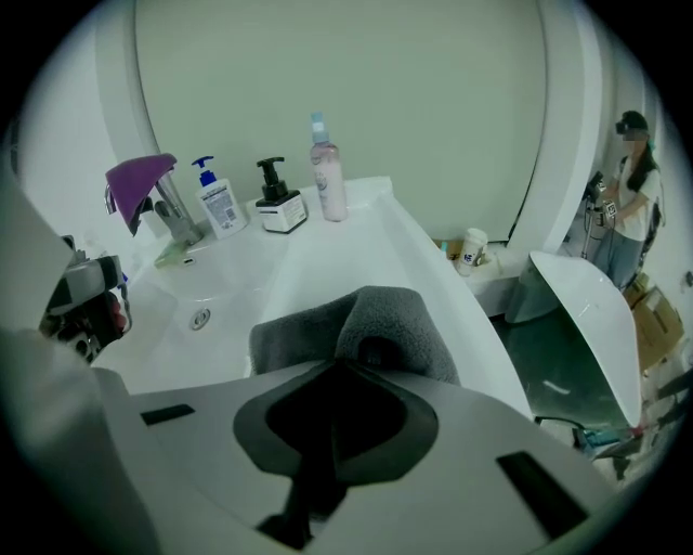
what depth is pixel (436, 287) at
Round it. 0.14 m
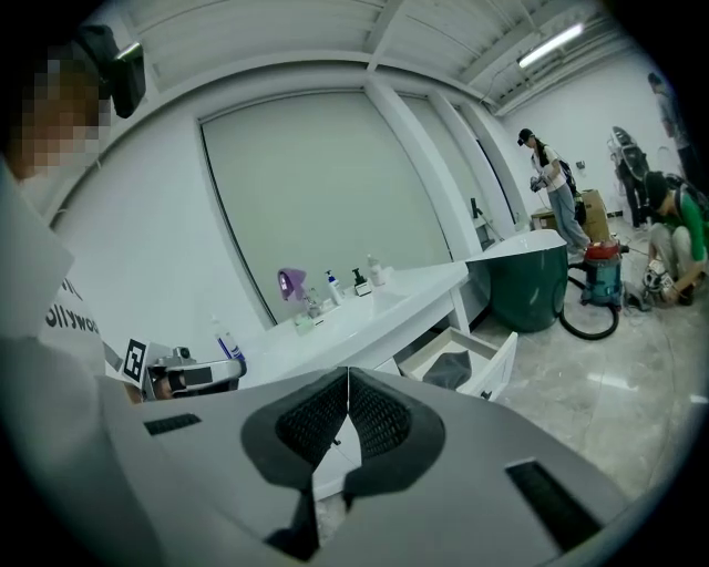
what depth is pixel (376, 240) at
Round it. 1.15 m
